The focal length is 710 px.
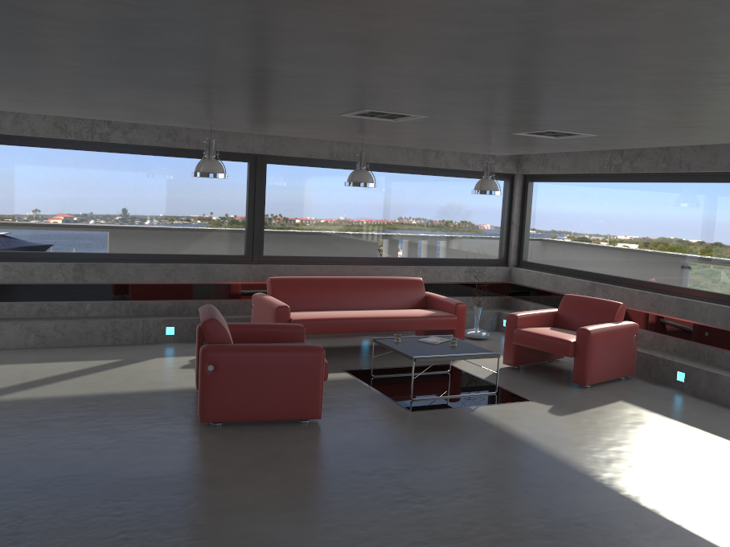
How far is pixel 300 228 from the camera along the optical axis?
33.0 ft

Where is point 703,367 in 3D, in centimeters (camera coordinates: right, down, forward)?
(372, 103, 781)

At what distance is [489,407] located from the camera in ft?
22.6

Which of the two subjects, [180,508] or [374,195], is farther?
[374,195]

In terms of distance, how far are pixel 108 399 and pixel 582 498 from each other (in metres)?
4.18

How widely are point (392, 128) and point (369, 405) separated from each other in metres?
2.70

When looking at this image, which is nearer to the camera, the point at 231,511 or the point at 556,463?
the point at 231,511

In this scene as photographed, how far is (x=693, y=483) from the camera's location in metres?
5.22

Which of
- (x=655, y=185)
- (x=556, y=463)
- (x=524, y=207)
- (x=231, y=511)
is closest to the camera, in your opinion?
(x=231, y=511)

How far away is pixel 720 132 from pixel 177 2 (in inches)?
190

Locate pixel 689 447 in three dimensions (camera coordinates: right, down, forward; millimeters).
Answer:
(2739, 1473, 6009)

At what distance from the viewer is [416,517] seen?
441 centimetres

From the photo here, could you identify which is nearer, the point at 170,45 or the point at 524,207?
the point at 170,45

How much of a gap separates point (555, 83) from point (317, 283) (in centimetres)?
570

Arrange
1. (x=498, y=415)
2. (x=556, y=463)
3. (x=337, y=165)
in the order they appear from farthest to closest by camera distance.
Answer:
(x=337, y=165), (x=498, y=415), (x=556, y=463)

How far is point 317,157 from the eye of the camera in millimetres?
9894

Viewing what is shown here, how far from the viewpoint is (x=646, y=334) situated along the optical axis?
8.91 m

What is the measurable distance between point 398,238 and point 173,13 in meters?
8.02

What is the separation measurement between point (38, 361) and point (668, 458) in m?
6.32

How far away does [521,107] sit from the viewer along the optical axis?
498cm

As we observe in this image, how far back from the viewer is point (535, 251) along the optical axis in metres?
11.2

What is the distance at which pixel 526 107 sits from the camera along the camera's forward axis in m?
4.97

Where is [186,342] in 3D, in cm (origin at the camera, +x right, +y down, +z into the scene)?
(-227, 88, 908)
